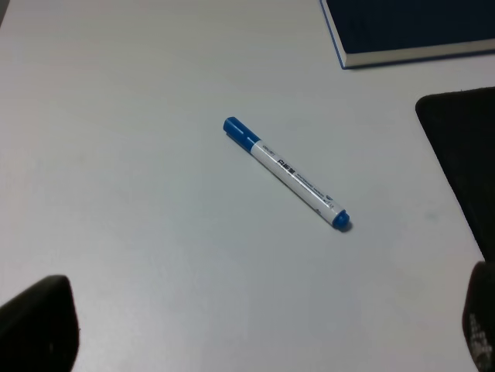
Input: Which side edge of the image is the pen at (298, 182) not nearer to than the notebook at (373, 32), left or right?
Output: right
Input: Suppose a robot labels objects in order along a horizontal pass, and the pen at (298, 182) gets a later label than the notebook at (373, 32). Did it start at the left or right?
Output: right
